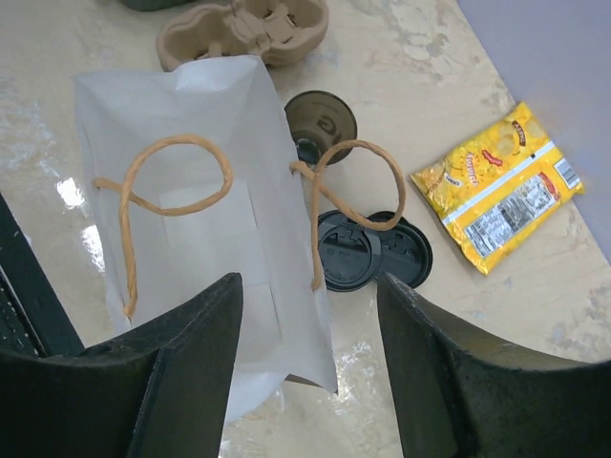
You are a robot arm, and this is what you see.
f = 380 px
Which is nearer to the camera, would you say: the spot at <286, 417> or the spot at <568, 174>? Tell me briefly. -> The spot at <286, 417> is closest.
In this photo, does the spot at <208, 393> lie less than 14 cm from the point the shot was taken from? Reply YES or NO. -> YES
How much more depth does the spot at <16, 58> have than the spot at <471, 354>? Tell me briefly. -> Depth difference is 38.5 cm.
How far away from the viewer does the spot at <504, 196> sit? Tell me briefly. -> It's 53.5 cm away.
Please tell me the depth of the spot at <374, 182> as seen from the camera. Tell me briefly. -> Depth: 52.8 cm.
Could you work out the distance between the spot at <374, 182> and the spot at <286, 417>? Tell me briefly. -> I get 32.8 cm.
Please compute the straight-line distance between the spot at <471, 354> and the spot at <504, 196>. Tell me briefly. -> About 53.3 cm, straight-line.
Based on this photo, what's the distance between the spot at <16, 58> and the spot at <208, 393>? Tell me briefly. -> Straight line: 54.9 cm.
